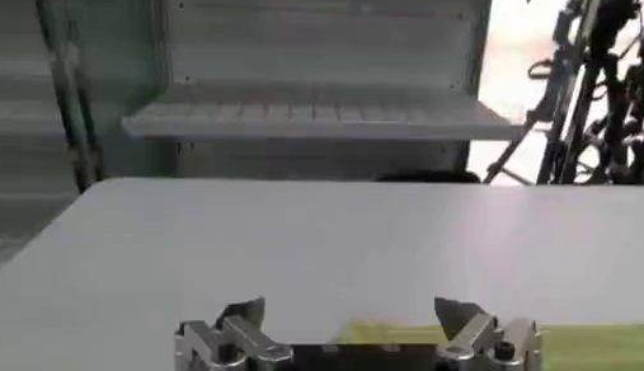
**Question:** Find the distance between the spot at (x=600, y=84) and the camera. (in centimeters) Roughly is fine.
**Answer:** 106 centimeters

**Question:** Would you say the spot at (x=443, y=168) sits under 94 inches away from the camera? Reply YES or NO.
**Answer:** YES

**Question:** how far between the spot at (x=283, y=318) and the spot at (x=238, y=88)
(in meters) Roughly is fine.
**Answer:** 1.01 meters

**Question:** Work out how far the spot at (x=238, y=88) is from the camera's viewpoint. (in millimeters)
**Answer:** 1200 millimeters

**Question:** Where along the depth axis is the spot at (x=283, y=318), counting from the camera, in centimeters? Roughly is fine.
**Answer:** 28 centimeters

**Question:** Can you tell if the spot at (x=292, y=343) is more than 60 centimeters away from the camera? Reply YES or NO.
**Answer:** NO

